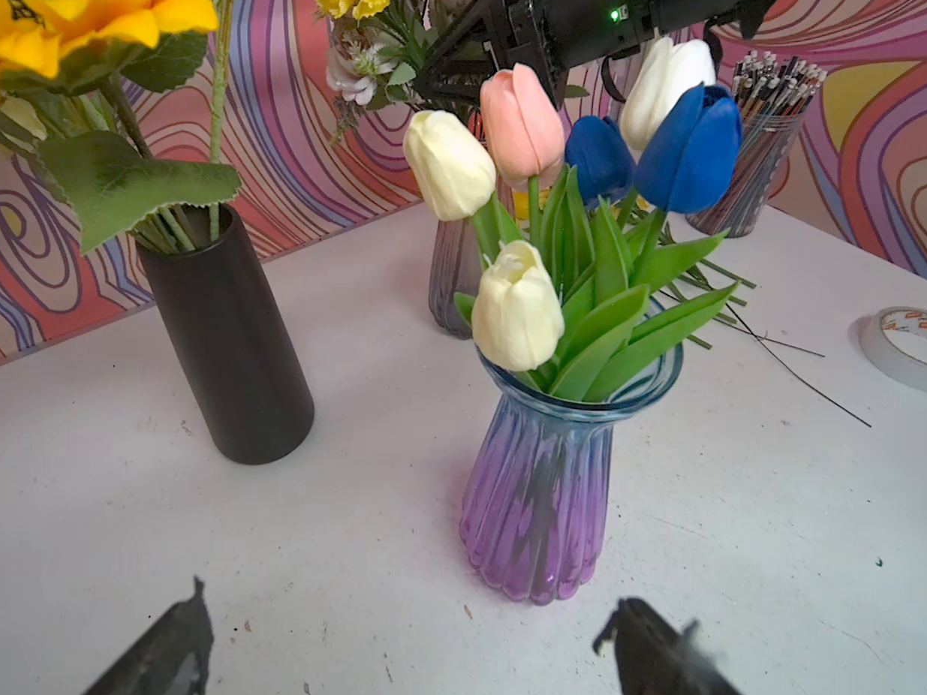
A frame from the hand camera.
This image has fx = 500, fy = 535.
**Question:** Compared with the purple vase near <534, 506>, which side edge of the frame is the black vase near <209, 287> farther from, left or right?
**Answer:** right

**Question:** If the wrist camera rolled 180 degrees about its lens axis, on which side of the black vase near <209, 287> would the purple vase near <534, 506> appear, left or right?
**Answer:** left

